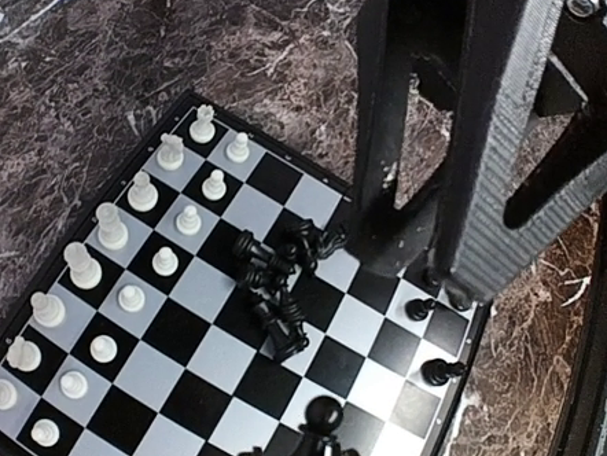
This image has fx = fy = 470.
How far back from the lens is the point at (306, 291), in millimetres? 303 mm
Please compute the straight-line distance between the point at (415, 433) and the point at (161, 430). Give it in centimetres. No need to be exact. 16 cm
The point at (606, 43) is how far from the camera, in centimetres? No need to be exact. 8 cm
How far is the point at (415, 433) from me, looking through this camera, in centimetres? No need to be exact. 29 cm
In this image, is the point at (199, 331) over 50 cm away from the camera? no
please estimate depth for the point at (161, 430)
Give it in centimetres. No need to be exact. 25 cm
